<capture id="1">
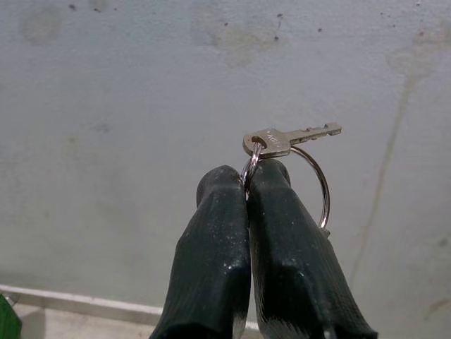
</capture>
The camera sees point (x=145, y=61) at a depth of 42 centimetres.
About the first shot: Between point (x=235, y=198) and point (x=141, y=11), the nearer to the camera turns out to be point (x=235, y=198).
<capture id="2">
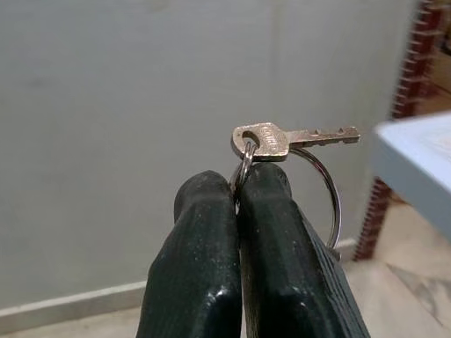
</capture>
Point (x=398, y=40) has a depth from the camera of 81 centimetres.
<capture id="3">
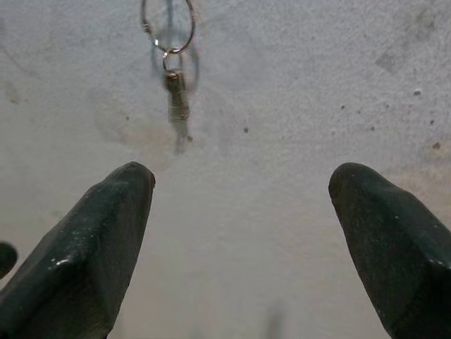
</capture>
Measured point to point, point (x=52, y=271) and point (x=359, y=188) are 8 centimetres apart.
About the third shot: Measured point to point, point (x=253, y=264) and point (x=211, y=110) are 14 centimetres apart.
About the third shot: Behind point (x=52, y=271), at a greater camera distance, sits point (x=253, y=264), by 19 centimetres.
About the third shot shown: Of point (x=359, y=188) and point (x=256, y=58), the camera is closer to point (x=359, y=188).
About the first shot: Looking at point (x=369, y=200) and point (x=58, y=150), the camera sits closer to point (x=369, y=200).
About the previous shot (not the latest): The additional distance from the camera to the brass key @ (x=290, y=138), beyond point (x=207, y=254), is 5 centimetres.
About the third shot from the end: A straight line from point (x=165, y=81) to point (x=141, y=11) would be 10 centimetres long.
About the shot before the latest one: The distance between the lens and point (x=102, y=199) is 80 centimetres.
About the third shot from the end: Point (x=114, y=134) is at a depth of 51 centimetres.
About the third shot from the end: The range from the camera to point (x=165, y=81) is 43 centimetres.
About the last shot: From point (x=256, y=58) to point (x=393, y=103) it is 8 centimetres.
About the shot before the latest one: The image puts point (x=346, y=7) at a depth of 76 centimetres.
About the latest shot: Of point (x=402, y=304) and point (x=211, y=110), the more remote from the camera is point (x=211, y=110).
